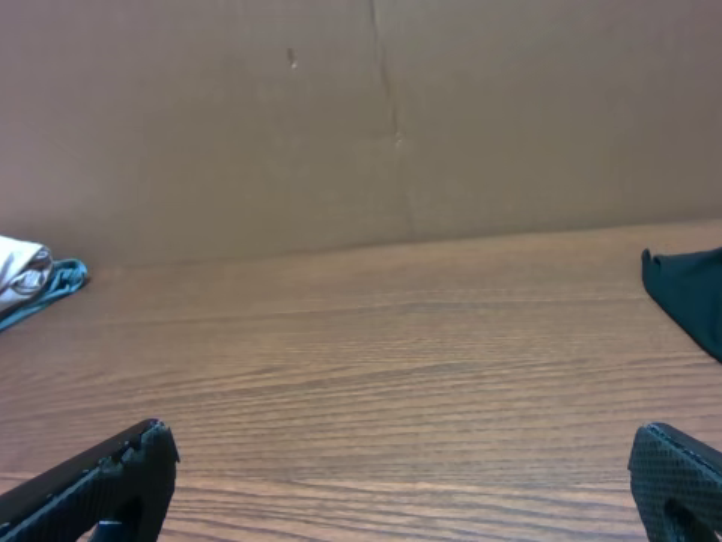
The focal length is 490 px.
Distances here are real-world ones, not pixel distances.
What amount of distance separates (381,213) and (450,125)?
5.64 inches

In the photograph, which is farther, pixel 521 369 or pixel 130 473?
pixel 521 369

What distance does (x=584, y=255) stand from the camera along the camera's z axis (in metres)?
0.525

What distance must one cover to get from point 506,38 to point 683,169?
0.258 meters

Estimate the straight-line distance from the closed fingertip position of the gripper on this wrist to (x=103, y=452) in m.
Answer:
0.051

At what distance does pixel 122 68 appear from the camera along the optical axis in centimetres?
60.3

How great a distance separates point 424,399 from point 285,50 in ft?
1.361

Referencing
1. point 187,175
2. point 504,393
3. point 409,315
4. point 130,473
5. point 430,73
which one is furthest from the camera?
point 187,175

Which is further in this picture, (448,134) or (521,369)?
(448,134)

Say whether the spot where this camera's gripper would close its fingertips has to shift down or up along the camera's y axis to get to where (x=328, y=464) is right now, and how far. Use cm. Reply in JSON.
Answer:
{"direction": "down", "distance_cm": 9.7}

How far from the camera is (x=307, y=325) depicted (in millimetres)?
508

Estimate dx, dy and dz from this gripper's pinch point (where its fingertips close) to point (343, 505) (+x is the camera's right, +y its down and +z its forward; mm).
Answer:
(-18, 111, 210)

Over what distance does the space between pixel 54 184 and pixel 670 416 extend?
77.8 centimetres

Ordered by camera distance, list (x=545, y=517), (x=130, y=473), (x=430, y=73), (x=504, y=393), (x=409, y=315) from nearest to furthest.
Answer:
(x=130, y=473), (x=545, y=517), (x=504, y=393), (x=409, y=315), (x=430, y=73)

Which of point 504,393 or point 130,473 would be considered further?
point 504,393

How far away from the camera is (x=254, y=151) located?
0.625 m

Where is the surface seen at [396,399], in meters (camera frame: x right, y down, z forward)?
(0.029, 0.100, 0.381)

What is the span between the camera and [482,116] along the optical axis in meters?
0.553

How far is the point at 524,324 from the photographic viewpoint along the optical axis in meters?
0.434

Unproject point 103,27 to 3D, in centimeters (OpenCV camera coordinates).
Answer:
(-29.5, -28.0, 58.2)

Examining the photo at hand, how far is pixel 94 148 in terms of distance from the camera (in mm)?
668

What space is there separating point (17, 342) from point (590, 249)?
0.675 meters

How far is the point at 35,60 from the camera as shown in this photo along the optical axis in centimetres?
61.9

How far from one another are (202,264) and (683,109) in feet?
2.105

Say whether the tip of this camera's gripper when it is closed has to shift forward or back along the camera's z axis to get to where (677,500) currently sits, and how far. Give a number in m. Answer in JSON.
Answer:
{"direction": "back", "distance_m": 0.019}

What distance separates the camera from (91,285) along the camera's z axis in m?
0.727

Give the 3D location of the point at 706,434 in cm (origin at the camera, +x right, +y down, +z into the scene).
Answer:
(21.8, 10.3, 28.9)
